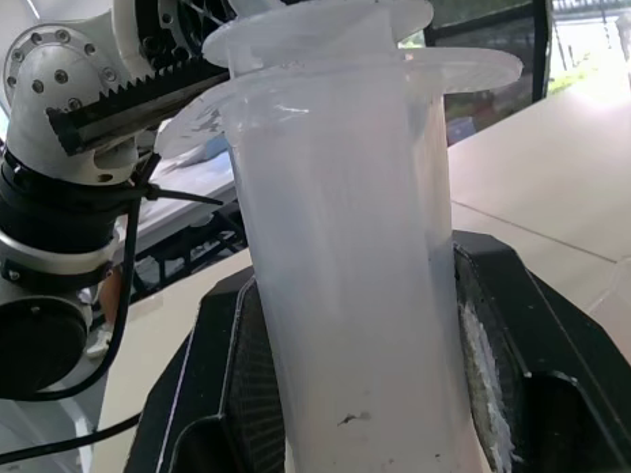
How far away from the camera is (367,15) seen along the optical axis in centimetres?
7.6

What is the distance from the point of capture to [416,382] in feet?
0.264

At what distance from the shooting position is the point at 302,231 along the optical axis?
0.255 feet

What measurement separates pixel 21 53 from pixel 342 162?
0.635 feet

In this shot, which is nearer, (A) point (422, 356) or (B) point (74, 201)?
(A) point (422, 356)

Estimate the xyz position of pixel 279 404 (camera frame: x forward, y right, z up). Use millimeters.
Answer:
(85, -6, -27)

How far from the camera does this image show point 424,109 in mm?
76

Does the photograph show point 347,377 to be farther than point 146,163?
No

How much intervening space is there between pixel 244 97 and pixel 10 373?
0.860 ft

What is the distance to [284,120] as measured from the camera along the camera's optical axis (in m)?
0.075

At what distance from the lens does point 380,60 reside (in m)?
0.073

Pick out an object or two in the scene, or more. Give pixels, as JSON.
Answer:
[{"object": "clear barrel", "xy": [350, 328]}]

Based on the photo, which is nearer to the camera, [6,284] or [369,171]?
[369,171]

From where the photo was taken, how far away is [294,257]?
0.079m

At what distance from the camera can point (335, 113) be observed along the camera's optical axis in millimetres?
74

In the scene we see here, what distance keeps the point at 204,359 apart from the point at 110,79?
0.177 m

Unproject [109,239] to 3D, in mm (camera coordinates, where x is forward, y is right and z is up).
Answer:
(272, -105, -2)

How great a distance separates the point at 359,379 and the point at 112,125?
84mm
